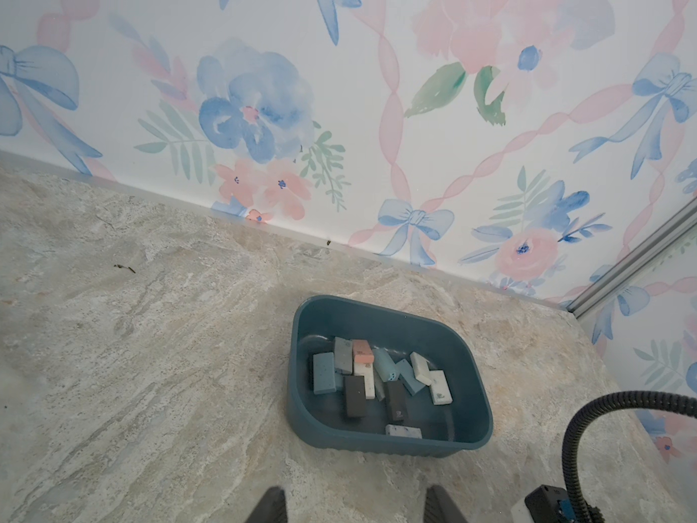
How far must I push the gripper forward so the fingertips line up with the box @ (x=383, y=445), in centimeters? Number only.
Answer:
18.3
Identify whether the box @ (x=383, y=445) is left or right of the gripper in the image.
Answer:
right
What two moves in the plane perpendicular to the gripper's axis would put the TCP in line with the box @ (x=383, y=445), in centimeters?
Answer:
2.6 right / 18.3 down
